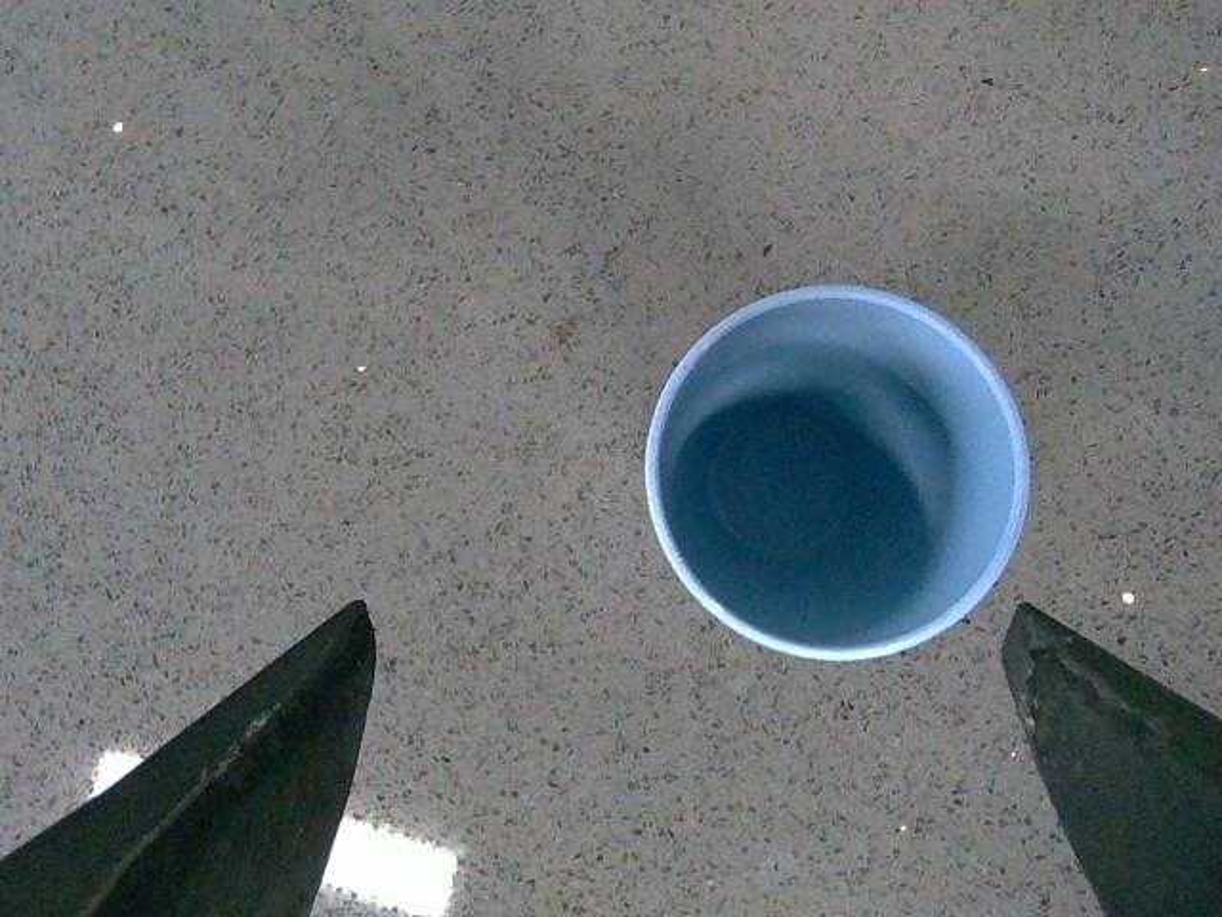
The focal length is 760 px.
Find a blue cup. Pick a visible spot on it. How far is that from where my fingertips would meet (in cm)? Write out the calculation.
Where the fingertips would meet: at (676, 630), depth: about 10.2 cm
Blue cup: at (837, 476), depth: about 25.6 cm
Ahead = object depth - fingertip depth = 25.6 - 10.2 = 15.4 cm
Right of the fingertips: about 6.7 cm
Down from the fingertips: about -1.9 cm
Total distance = sqrt(ahead^2 + right^2 + down^2) = sqrt(15.4^2 + 6.7^2 + (-1.9)^2) = 16.9 cm
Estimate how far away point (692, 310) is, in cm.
27.1
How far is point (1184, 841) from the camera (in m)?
0.07
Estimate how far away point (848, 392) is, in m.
0.22
